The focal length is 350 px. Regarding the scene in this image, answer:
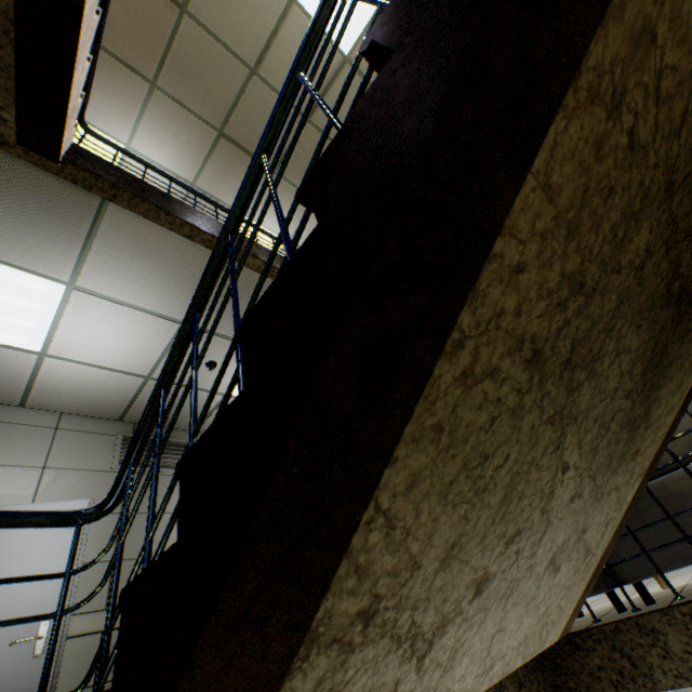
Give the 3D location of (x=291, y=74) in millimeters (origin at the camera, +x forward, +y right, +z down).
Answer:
(1338, -211, -1051)

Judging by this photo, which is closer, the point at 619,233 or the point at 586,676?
the point at 619,233

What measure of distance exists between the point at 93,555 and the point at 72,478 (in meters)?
0.87

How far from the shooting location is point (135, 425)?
4730mm

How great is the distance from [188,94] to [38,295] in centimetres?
382

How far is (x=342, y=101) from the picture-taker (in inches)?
38.7

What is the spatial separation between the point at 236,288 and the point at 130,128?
229 inches

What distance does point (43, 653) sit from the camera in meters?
2.66

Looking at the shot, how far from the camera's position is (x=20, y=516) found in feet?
4.17

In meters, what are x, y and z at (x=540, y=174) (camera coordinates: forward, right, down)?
(0.64, 0.36, -0.32)

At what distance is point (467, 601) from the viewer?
1.09 metres

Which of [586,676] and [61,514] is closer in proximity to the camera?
[61,514]

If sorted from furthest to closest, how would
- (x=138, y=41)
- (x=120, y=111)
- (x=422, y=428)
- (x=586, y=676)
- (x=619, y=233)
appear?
(x=120, y=111) → (x=138, y=41) → (x=586, y=676) → (x=619, y=233) → (x=422, y=428)

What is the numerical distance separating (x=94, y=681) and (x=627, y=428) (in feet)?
15.1

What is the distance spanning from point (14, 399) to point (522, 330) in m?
5.20

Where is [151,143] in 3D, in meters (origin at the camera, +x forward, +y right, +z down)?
(5.39, -3.02, -3.16)

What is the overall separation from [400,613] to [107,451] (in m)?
4.67

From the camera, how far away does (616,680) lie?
1966 millimetres

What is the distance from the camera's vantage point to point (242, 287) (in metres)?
3.58

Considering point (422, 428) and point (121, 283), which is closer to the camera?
point (422, 428)

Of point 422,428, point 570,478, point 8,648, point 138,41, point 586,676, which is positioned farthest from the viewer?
point 138,41

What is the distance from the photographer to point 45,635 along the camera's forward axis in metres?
2.72

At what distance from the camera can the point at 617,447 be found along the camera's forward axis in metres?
1.53
